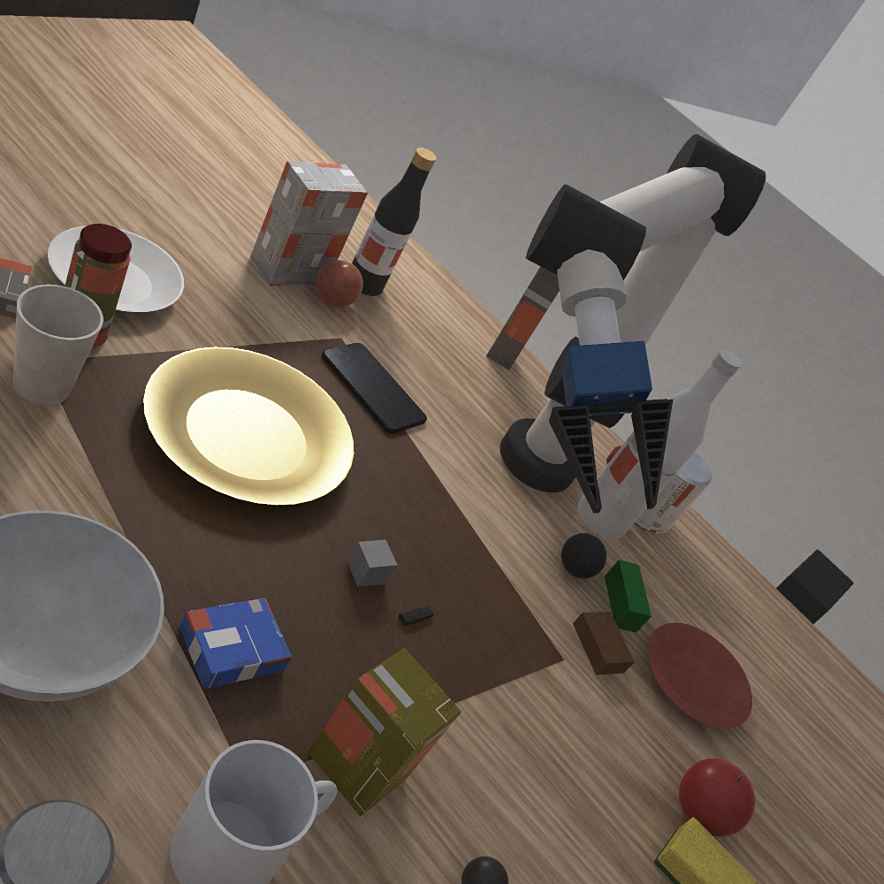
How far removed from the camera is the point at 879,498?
3.491 meters

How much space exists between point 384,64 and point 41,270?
3.265 meters

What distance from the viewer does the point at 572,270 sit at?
3.400 feet

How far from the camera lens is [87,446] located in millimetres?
1117

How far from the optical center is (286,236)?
1.411 meters

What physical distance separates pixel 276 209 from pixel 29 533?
637mm

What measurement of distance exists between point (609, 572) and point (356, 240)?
0.677 metres

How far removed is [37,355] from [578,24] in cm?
444.8

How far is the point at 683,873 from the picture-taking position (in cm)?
103.5

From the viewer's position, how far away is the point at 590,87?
16.895ft

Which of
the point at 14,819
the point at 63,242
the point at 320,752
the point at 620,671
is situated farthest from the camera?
the point at 63,242

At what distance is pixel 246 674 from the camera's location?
3.245ft

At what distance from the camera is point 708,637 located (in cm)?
131.0

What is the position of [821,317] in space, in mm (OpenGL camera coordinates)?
(1598, 523, -4362)

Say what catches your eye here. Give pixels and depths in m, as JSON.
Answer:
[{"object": "plate", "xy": [248, 425], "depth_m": 1.239}]

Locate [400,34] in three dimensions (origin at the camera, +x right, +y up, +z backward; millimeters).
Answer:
(-184, 1786, -4548)

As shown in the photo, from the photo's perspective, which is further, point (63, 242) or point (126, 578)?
point (63, 242)
